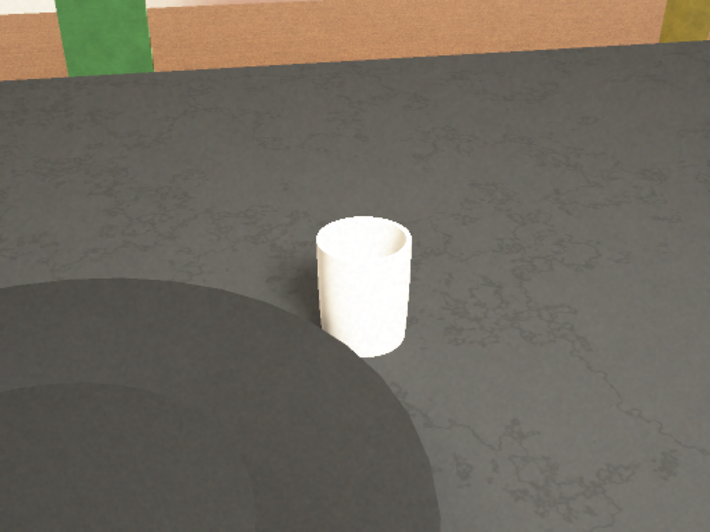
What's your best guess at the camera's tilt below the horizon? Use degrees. 31
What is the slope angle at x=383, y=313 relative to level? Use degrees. 88
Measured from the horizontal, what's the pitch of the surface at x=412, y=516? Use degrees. 12
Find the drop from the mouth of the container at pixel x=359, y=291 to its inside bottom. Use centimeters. 3.8
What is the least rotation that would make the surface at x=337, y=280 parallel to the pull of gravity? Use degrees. 1
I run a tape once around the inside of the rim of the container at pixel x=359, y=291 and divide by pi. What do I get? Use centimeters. 3.1
